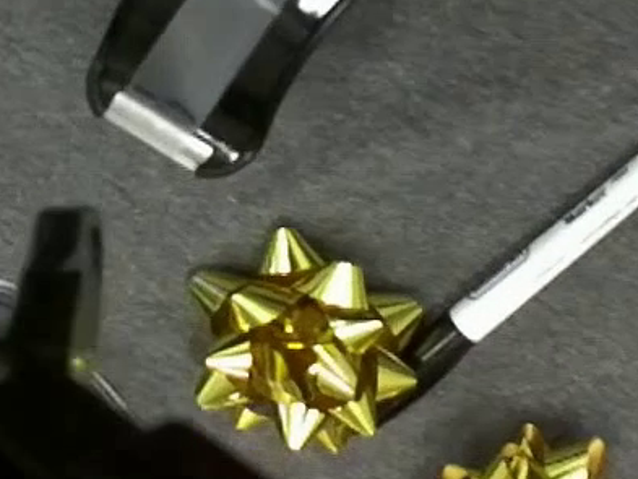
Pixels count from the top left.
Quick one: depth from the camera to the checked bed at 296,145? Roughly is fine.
This photo doesn't show any checked bed.
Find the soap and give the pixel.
This photo doesn't show any soap.
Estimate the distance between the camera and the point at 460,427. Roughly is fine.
Close to 0.40 metres.
